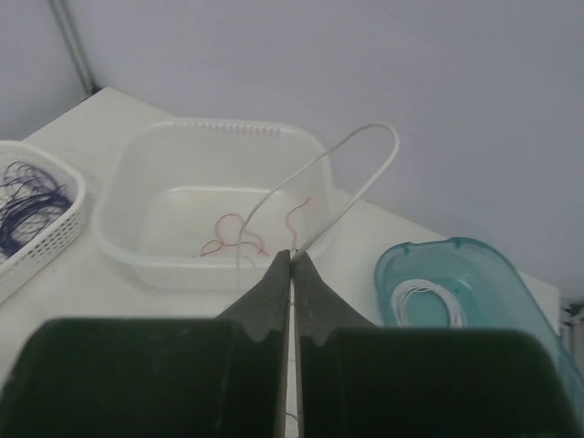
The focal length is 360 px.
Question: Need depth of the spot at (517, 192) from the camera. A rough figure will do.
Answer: Depth: 58 cm.

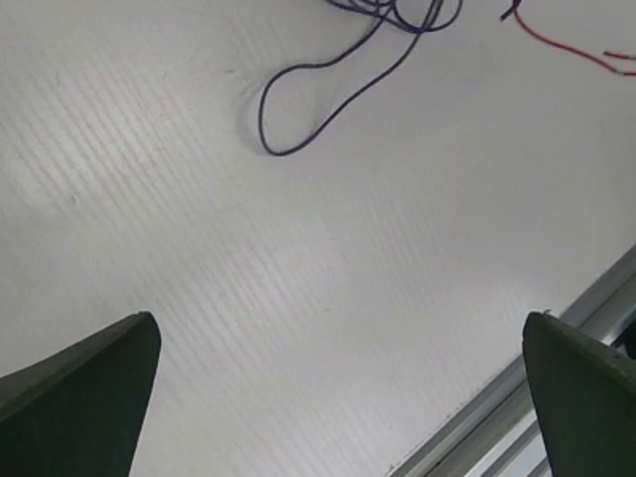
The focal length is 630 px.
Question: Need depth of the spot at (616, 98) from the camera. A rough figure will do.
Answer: Depth: 39 cm.

